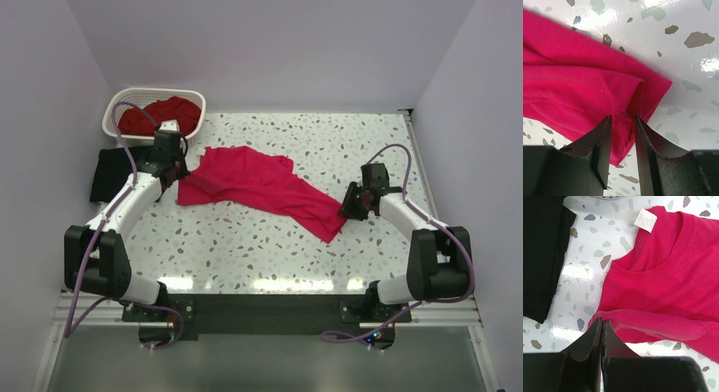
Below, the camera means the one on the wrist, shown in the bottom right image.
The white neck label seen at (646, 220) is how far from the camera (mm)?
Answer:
roughly 239 millimeters
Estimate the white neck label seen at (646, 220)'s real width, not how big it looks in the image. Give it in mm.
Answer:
roughly 29 millimeters
